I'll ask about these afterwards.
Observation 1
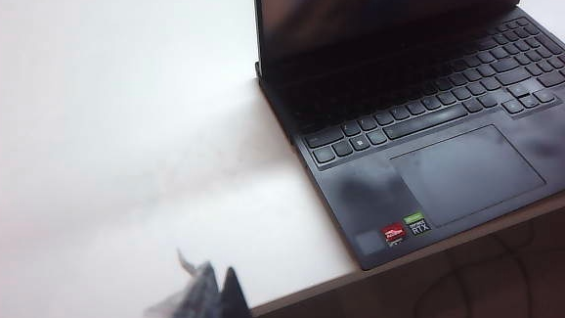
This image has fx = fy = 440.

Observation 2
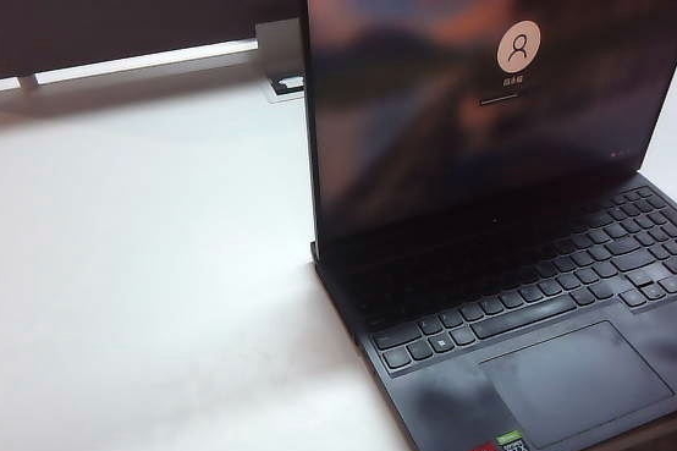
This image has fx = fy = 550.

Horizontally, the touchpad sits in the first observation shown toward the right.
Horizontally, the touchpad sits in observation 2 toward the right.
